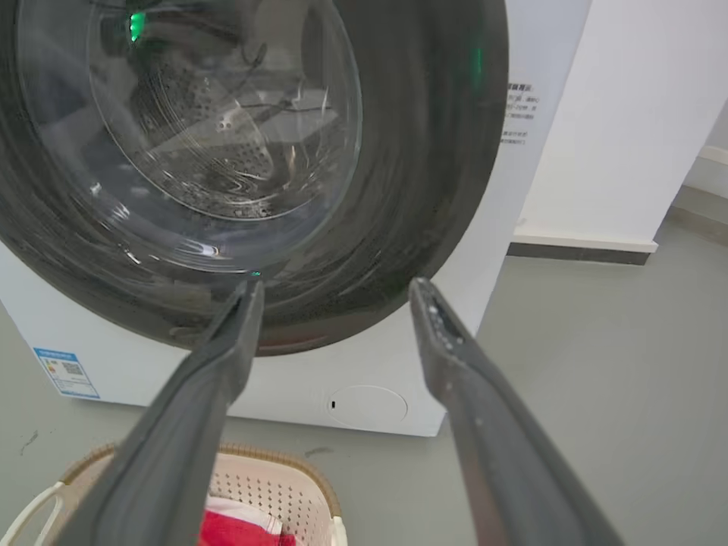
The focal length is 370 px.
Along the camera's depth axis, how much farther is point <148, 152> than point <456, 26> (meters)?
0.15

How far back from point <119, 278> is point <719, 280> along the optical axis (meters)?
0.57

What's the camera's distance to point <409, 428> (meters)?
0.57

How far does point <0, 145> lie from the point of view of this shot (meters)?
0.31

